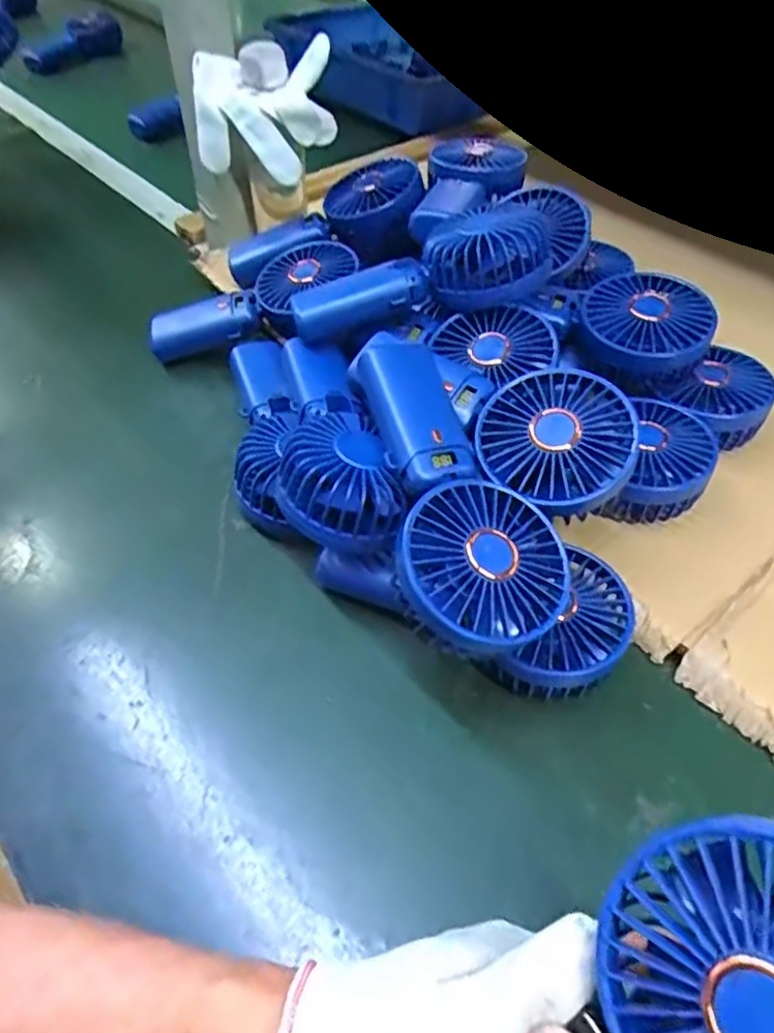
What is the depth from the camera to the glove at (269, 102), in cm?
55.4
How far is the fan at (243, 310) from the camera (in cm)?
55.7
